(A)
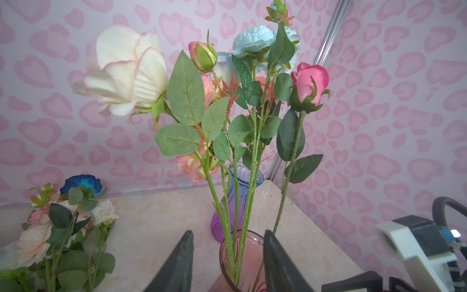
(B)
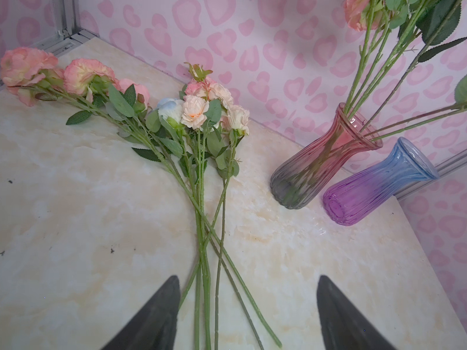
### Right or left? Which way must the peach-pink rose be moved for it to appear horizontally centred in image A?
left

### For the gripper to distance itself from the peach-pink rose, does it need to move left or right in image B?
right

